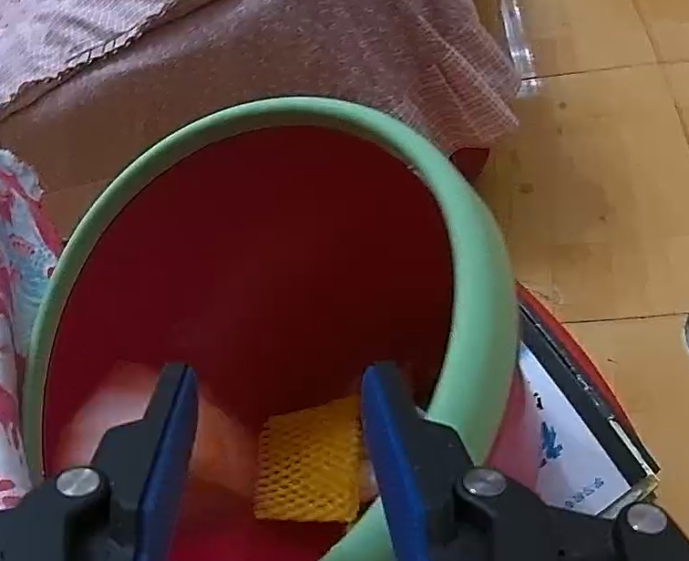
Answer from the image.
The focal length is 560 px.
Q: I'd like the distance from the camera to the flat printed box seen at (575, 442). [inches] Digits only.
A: 13.9
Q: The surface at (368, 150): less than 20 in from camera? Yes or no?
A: yes
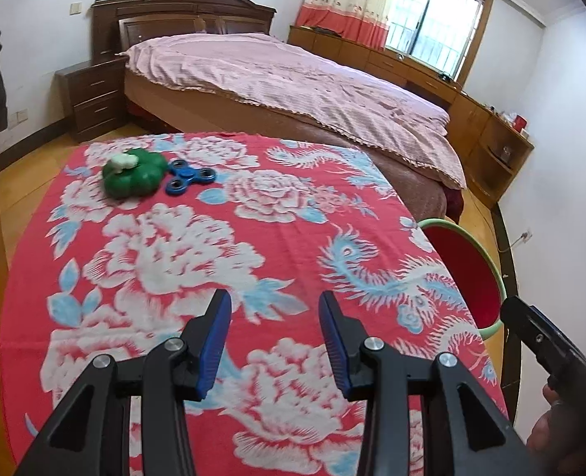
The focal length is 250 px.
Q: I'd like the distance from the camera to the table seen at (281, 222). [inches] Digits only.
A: 11.8
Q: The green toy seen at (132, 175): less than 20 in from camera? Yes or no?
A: yes
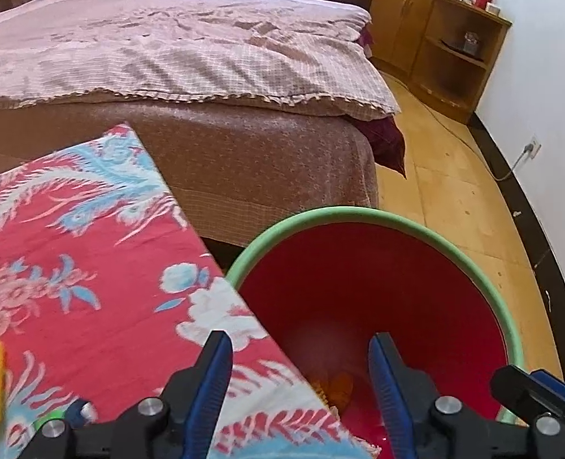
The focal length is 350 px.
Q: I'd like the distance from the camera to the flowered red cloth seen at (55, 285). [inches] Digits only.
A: 7.6
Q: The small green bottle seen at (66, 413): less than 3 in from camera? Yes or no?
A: no
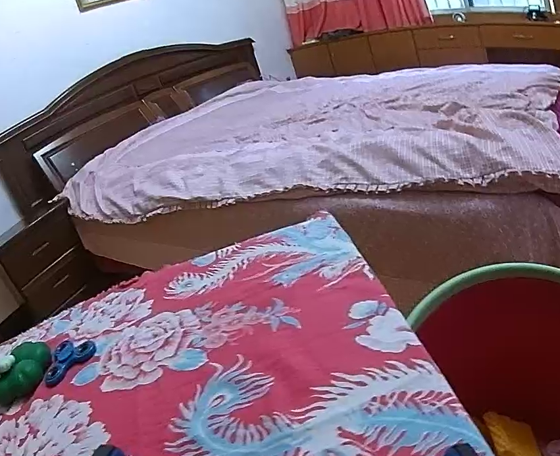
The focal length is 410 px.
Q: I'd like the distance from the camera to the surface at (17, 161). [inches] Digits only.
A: 71.6
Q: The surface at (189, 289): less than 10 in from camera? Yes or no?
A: no
